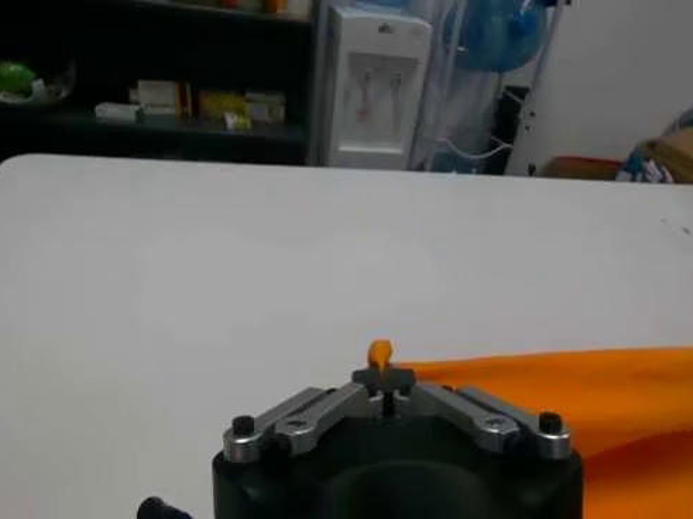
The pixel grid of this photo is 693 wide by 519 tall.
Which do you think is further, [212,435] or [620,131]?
[620,131]

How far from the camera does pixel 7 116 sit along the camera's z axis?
149.2cm

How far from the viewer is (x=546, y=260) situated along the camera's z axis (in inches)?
19.84

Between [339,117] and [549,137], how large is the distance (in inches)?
42.93

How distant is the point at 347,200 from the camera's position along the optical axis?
1.858 feet

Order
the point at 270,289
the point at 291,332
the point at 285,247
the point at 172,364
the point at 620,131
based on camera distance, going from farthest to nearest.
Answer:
the point at 620,131 > the point at 285,247 > the point at 270,289 > the point at 291,332 > the point at 172,364

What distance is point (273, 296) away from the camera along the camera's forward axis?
401mm

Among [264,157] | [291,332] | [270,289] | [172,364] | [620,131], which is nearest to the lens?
[172,364]

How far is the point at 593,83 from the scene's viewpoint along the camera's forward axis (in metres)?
1.988

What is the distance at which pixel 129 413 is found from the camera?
11.50 inches

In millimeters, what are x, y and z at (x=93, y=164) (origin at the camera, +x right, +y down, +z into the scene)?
(-308, -116, 573)

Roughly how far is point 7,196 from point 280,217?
282mm

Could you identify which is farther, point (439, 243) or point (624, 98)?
point (624, 98)

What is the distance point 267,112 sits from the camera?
1736 mm

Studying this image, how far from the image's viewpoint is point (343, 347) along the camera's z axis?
14.18 inches

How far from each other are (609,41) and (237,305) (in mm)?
2132

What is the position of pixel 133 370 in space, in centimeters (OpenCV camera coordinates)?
(-14.7, 7.6, 32.1)

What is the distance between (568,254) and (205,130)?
4.549ft

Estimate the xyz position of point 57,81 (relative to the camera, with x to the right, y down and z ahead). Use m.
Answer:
(-1.003, -0.618, 1.632)

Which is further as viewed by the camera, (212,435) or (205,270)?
(205,270)

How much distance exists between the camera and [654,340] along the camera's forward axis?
407 millimetres

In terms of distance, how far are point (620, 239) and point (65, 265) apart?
1.983ft

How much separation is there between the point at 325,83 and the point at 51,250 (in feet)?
4.448
